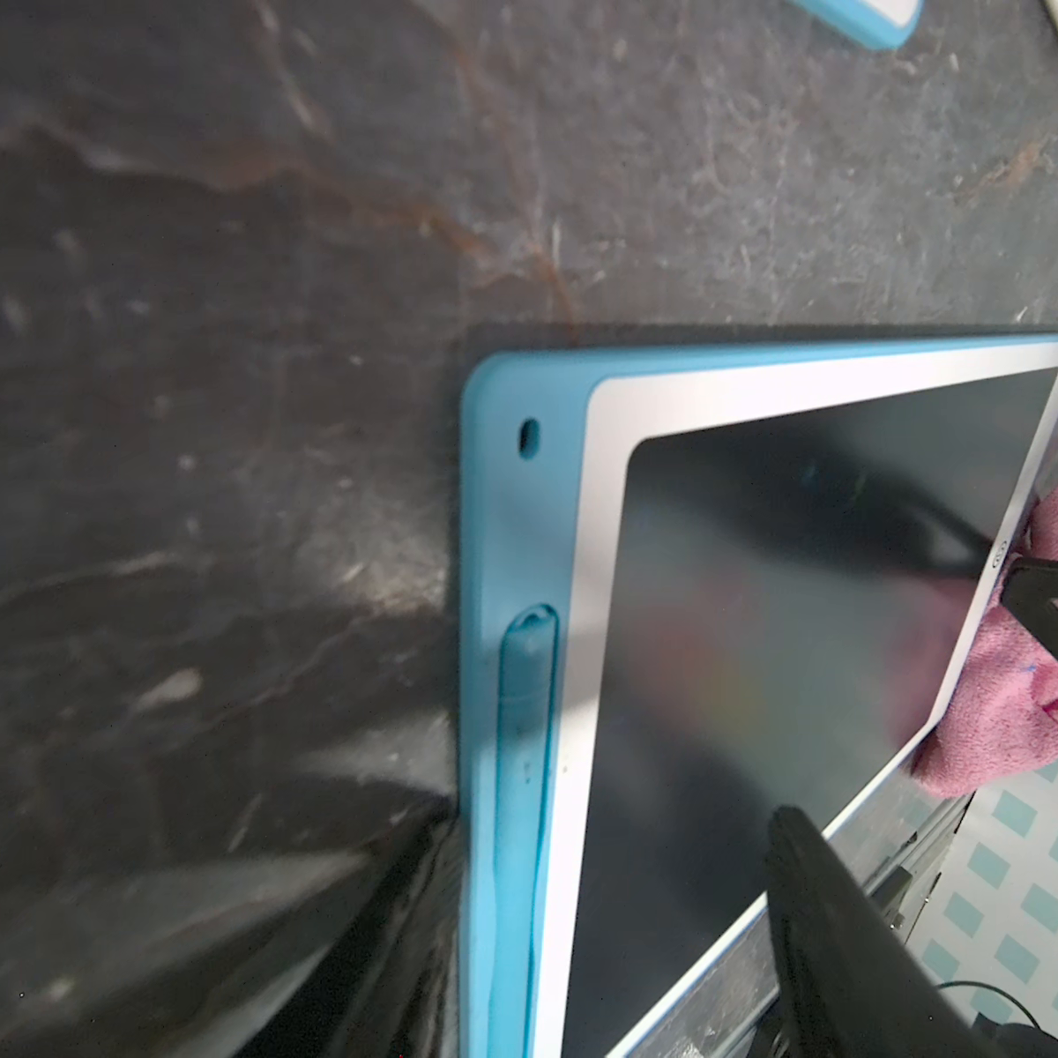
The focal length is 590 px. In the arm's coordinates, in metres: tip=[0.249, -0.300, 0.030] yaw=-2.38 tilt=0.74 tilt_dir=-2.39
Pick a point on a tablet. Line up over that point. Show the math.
Tablet: at (738, 523)
Spot straight below the gripper: (556, 797)
Offset right in the image ≈ 0.044 m
Offset up in the image ≈ 0.036 m
Image right, in the arm's axes = (cos(yaw), sin(yaw)) = (cos(-2.38), sin(-2.38)) = (-0.724, -0.690)
Image up, in the arm's axes = (-sin(yaw), cos(yaw)) = (0.690, -0.724)
Move = offset right * image right + offset up * image up = 0.044 * (-0.724, -0.690) + 0.036 * (0.690, -0.724) = (-0.007, -0.056) m
Goal = tip + move = (0.249, -0.300) + (-0.007, -0.056) = (0.242, -0.356) m
Length of the move = sqrt((-0.007)^2 + (-0.056)^2) = 0.056 m
Lined up already (within 0.02 m)? 0.056 >= 0.02, so no
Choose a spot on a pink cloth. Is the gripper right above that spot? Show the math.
Pink cloth: at (1002, 733)
Spot straight below the gripper: (556, 797)
Offset right in the image ≈ 0.259 m
Offset up in the image ≈ -0.143 m (measured parallel to the ground, though from here the point appears above the landing spot)
Image right, in the arm's axes = (cos(yaw), sin(yaw)) = (cos(-2.38), sin(-2.38)) = (-0.724, -0.690)
Image up, in the arm's axes = (-sin(yaw), cos(yaw)) = (0.690, -0.724)
Move = offset right * image right + offset up * image up = 0.259 * (-0.724, -0.690) + (-0.143) * (0.690, -0.724) = (-0.286, -0.075) m
Goal = tip + move = (0.249, -0.300) + (-0.286, -0.075) = (-0.037, -0.375) m
Length of the move = sqrt((-0.286)^2 + (-0.075)^2) = 0.296 m
Lined up (within 0.02 m)? 0.296 >= 0.02, so no
